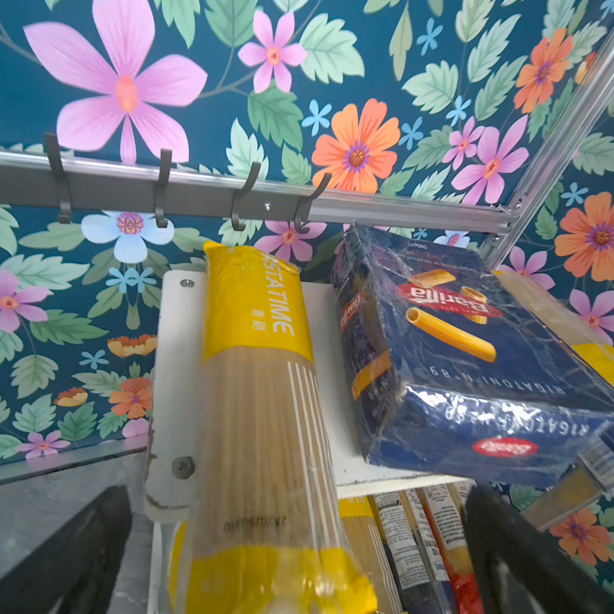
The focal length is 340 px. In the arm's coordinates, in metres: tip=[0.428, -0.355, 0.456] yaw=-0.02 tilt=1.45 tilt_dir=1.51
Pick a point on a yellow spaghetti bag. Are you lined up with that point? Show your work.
Yellow spaghetti bag: pixel (258, 382)
Where the gripper would land if lowered straight down: (264, 579)
Error right in the picture: about -0.011 m
Error up in the picture: about 0.091 m
Picture right, in the arm's axes = (cos(yaw), sin(yaw)) = (cos(-0.02), sin(-0.02)) = (1.000, -0.020)
Picture up, in the arm's axes = (-sin(yaw), cos(yaw)) = (0.020, 1.000)
Move = error right * picture right + error up * picture up = -0.011 * (1.000, -0.020) + 0.091 * (0.020, 1.000) = (-0.009, 0.091) m
New position = tip + move = (0.428, -0.355) + (-0.009, 0.091) = (0.419, -0.264) m
Distance to move = sqrt((-0.009)^2 + 0.091^2) = 0.091 m
Lined up (within 0.02 m)? 0.091 >= 0.02, so no
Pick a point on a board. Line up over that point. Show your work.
Board: pixel (174, 372)
Where the gripper would land if lowered straight down: (264, 579)
Error right in the picture: about -0.064 m
Error up in the picture: about 0.118 m
Picture right, in the arm's axes = (cos(yaw), sin(yaw)) = (cos(-0.02), sin(-0.02)) = (1.000, -0.020)
Picture up, in the arm's axes = (-sin(yaw), cos(yaw)) = (0.020, 1.000)
Move = error right * picture right + error up * picture up = -0.064 * (1.000, -0.020) + 0.118 * (0.020, 1.000) = (-0.062, 0.119) m
New position = tip + move = (0.428, -0.355) + (-0.062, 0.119) = (0.366, -0.236) m
Distance to move = sqrt((-0.062)^2 + 0.119^2) = 0.134 m
Already lined up (within 0.02 m)? 0.134 >= 0.02, so no
